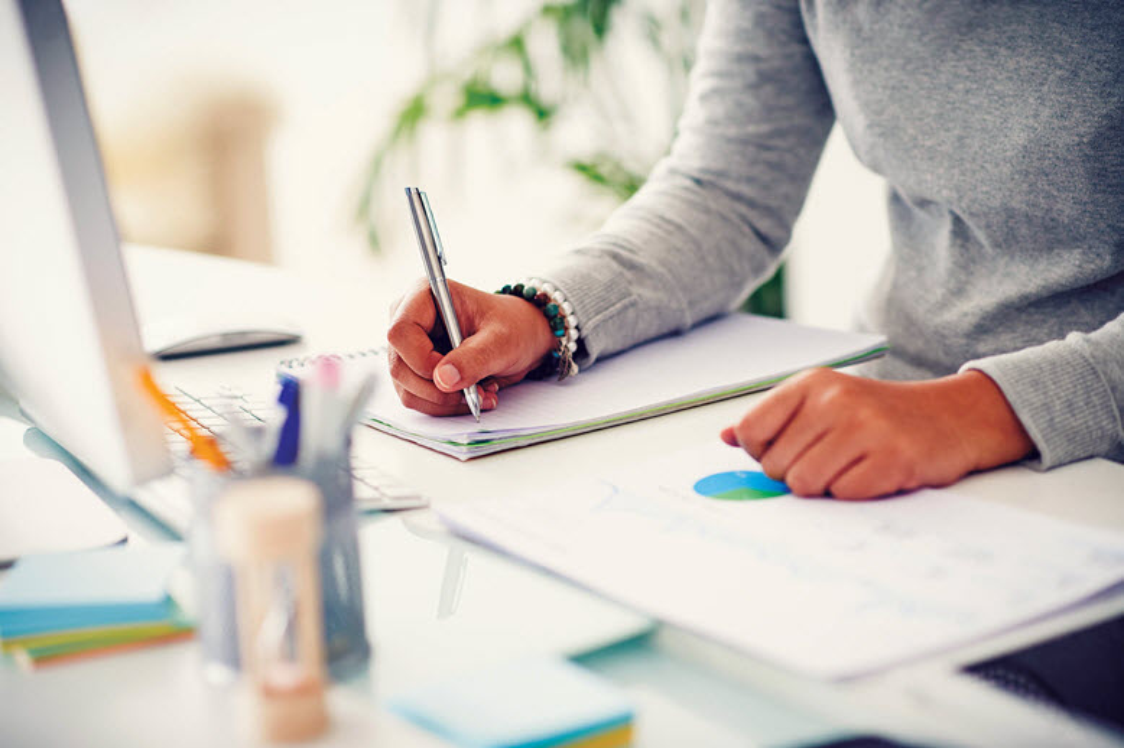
sensor-to-silver pen seen at (438, 277) distance (millimetres): 825
the silver pen seen at (438, 277) grip opening (millimetres): 8
larger by longest dimension, the spiral notebook seen at (619, 383) vs the hourglass seen at (278, 599): spiral notebook
sensor-to-spiral notebook seen at (619, 383) distance (millimetres): 884
line length the spiral notebook seen at (619, 383) to the hourglass seen at (278, 599) (millimetres): 371
